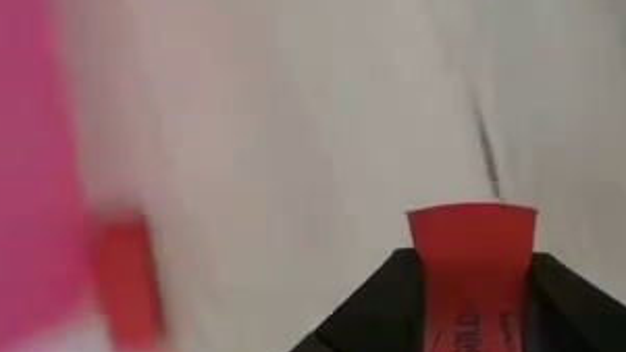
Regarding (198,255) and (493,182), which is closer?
(493,182)

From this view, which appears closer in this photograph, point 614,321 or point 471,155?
point 614,321

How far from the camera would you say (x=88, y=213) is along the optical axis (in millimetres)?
251

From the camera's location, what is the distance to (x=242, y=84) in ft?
0.720

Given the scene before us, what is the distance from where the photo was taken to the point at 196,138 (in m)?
0.229

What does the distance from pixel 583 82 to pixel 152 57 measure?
0.139 metres

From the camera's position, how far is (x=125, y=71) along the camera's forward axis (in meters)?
0.238

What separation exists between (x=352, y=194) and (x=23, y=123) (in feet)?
0.427

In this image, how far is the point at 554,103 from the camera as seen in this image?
0.178 metres

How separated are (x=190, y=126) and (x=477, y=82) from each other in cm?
9.7

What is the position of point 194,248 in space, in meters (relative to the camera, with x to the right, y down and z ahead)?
(-0.039, 0.024, 0.233)

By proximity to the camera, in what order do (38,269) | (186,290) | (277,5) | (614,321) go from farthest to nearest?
(38,269)
(186,290)
(277,5)
(614,321)

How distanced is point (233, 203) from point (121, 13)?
0.247ft

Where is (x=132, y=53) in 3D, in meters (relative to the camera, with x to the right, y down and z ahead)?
(-0.060, -0.042, 0.236)

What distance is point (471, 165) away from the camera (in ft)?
0.622

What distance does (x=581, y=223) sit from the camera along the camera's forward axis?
178mm

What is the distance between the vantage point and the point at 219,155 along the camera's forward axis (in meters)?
0.226
